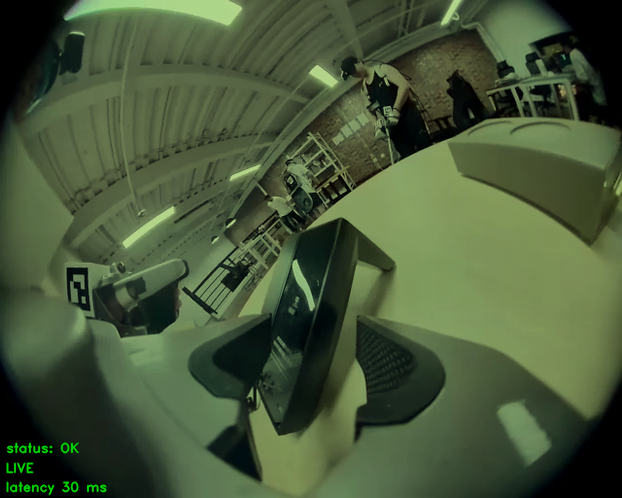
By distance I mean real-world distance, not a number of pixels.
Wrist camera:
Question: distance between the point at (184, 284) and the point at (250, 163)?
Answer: 4.80 m

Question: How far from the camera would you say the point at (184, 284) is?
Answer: 3.96 m

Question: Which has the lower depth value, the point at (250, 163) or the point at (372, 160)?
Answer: The point at (372, 160)

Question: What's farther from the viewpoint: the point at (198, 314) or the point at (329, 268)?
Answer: The point at (198, 314)

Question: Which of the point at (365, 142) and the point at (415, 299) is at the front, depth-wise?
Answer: The point at (415, 299)

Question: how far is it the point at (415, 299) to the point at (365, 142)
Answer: 4.52 m

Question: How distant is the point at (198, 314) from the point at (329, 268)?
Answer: 6.33 m

